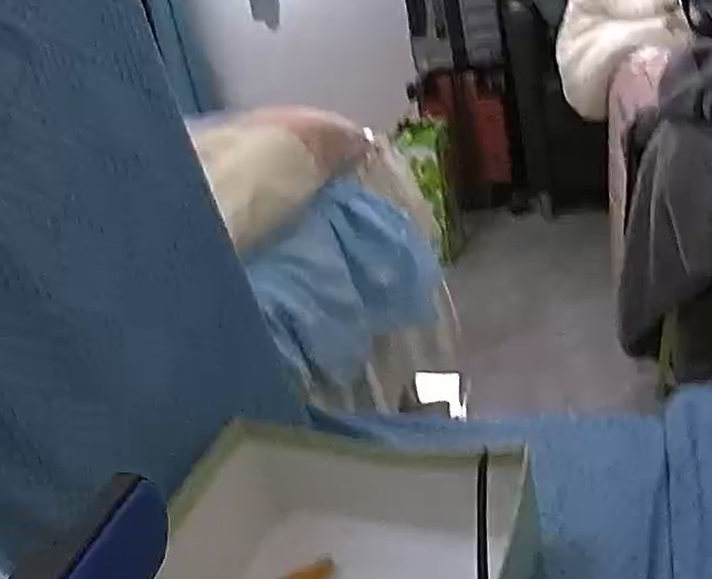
How far from the camera would you say the point at (471, 306) is?
1.58 m
how far away is the point at (536, 95) from the camera in this shot
1.67 m
The point at (479, 168) is how far from the point at (358, 51)?
0.79 m
I need the actual distance from the point at (247, 389) to the point at (471, 306), not the on-screen one.
1.04 m
